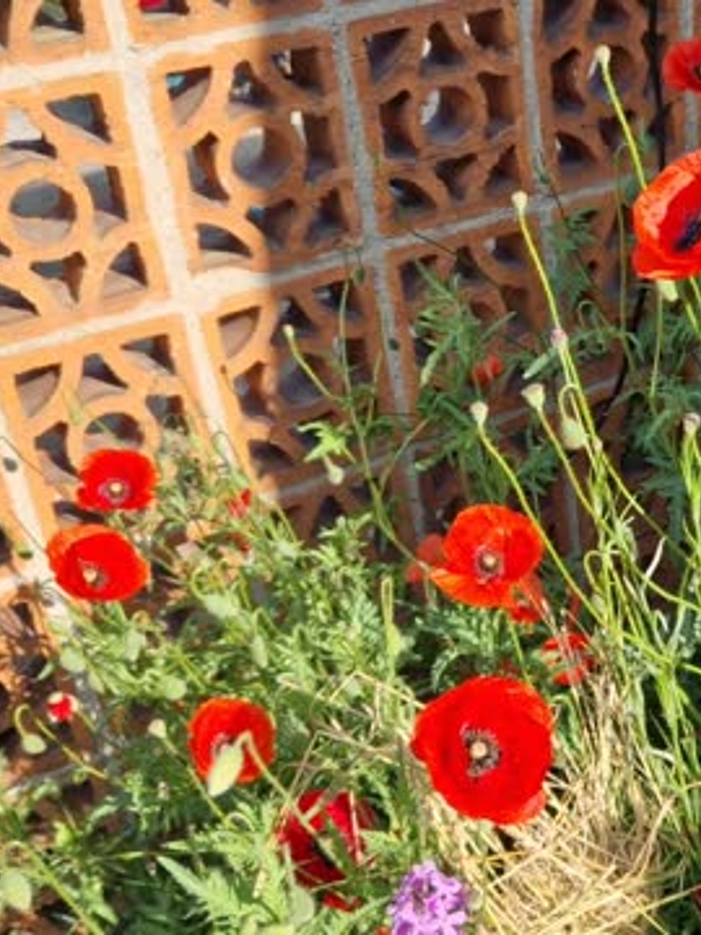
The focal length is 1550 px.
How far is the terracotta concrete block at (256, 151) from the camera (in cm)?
165.0
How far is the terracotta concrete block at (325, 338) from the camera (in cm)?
176.9
